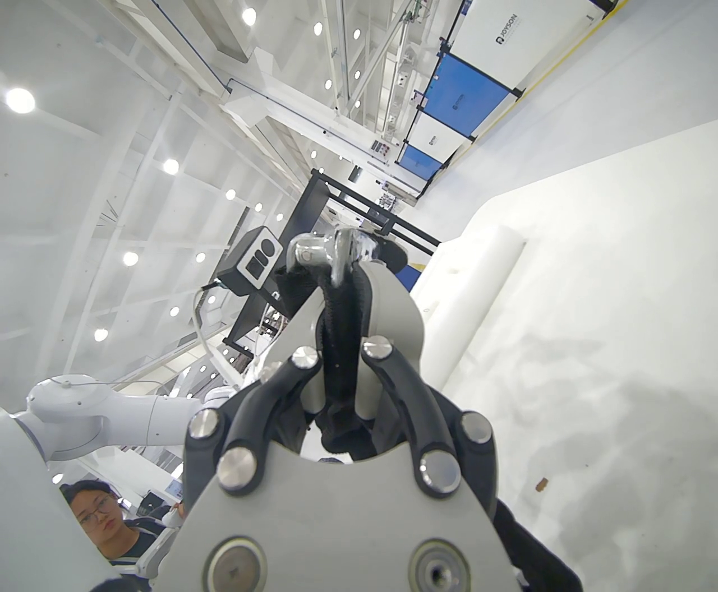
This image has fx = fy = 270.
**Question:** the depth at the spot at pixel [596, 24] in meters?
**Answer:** approx. 1.85 m

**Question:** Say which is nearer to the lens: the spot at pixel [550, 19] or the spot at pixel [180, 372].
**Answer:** the spot at pixel [550, 19]

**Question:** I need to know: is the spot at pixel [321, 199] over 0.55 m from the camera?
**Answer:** yes

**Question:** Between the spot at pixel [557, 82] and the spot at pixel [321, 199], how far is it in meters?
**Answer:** approx. 2.51 m

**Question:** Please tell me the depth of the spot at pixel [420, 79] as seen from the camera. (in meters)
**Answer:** approx. 4.65 m

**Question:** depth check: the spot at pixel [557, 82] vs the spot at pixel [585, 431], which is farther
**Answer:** the spot at pixel [557, 82]

